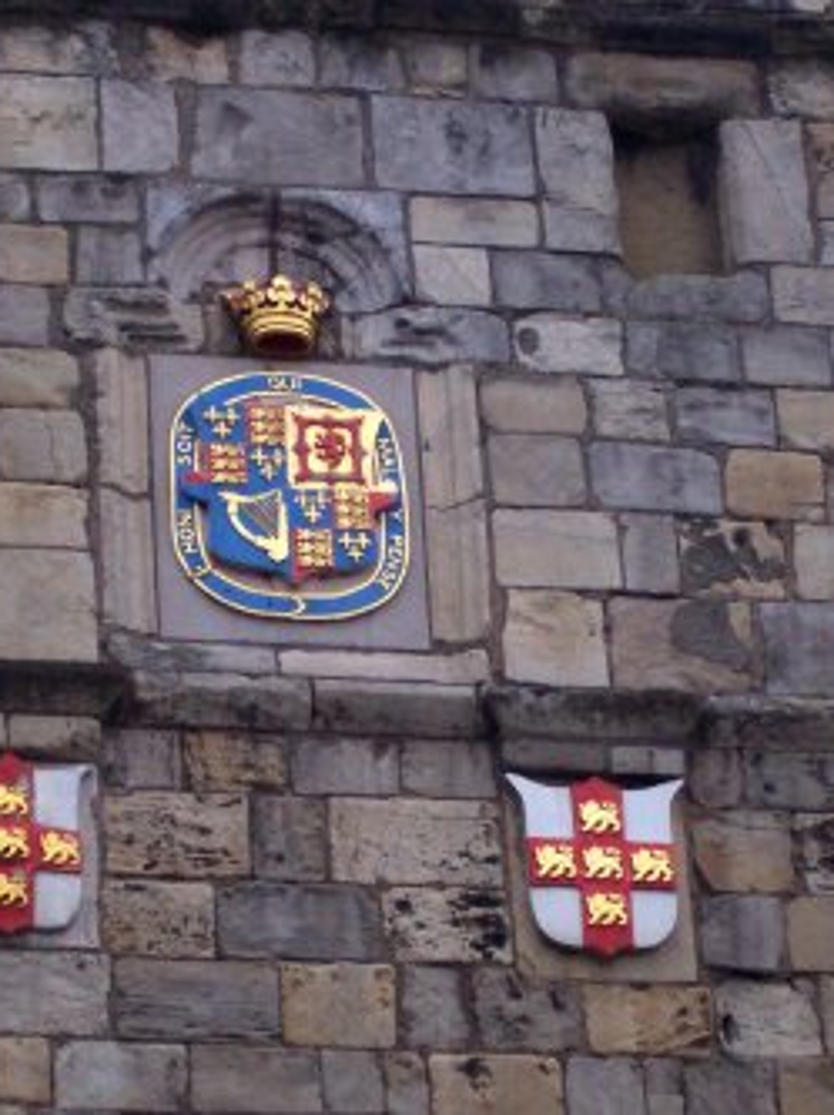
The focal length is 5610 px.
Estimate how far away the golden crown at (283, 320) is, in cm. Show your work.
Edges: (222, 301), (331, 302)
Actual span: about 32.8 cm
Apparent span = sqrt((331 - 222)^2 + (302 - 301)^2) = 109 px
Distance from the camera = focal length * actual span / apparent span = 5610 * 32.8 / 109 = 1688.1 cm
